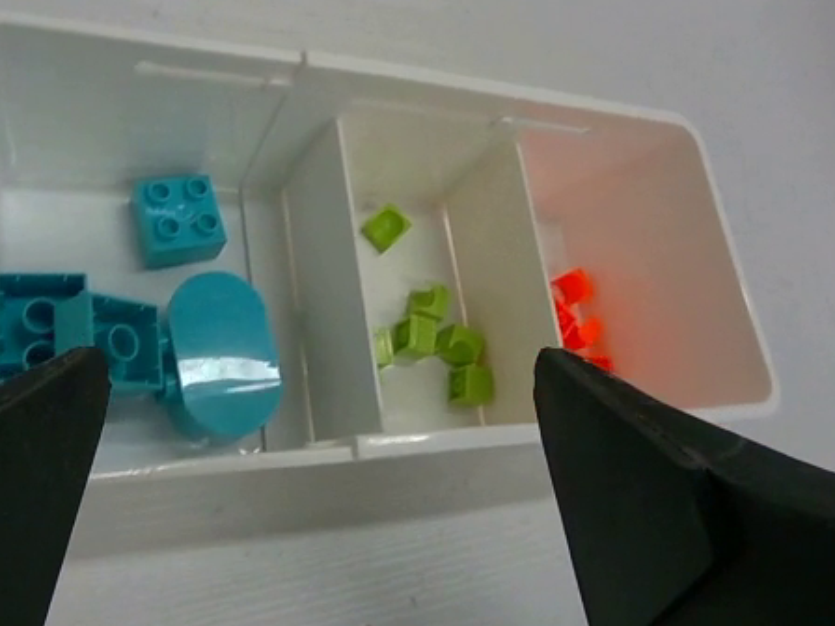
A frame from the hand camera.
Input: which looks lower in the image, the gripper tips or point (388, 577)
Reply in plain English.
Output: In the image, point (388, 577) appears lower than the gripper tips.
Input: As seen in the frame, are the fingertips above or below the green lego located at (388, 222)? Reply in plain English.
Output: The fingertips appear below the green lego located at (388, 222) in the frame.
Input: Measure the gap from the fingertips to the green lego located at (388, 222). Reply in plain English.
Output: About 8.1 inches from the green lego located at (388, 222).
